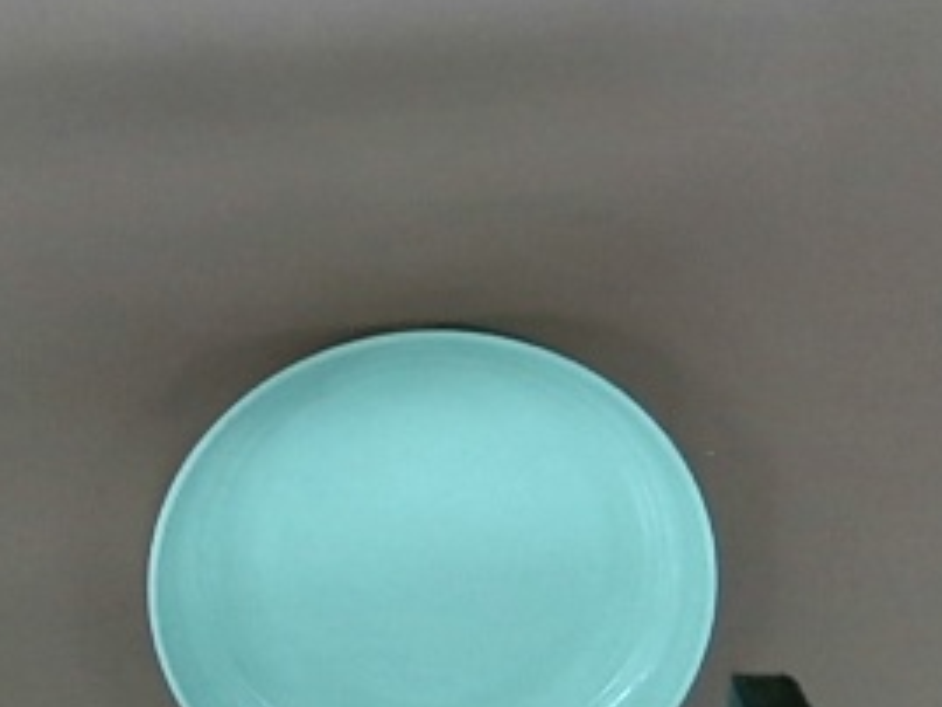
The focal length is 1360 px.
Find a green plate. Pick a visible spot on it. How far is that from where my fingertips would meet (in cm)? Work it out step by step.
Where the fingertips would meet: pixel (331, 706), depth ≈ 16.4 cm
Green plate: pixel (432, 561), depth ≈ 48.9 cm
Forward = object depth - fingertip depth = 48.9 - 16.4 = 32.5 cm
Right of the fingertips ≈ 1.6 cm
Down from the fingertips ≈ 7.0 cm
Straight-line distance = sqrt(forward^2 + right^2 + down^2) = sqrt(32.5^2 + 1.6^2 + 7.0^2) = 33.3 cm
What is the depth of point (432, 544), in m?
0.488
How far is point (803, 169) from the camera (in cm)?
46.3
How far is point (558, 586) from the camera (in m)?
0.492
